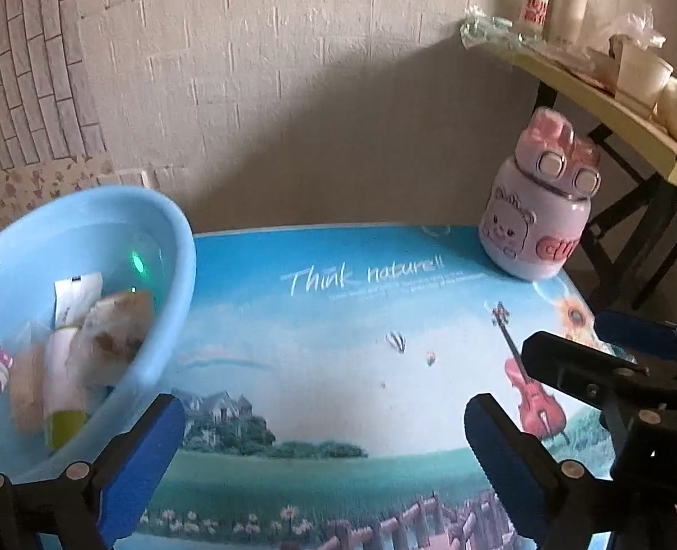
the spot at (390, 312) z-depth (meters)	0.276
more remote of the spot at (191, 310) and the spot at (125, 470)	spot at (191, 310)
the spot at (74, 263) camera depth (meters)	0.245
measured depth of the spot at (561, 300) (meters)	0.300
estimated 3D distance, the spot at (74, 263) to the spot at (33, 227) (meters)	0.054
camera depth of the spot at (538, 176) (meters)	0.251
the spot at (33, 227) distance from lens (meters)	0.211
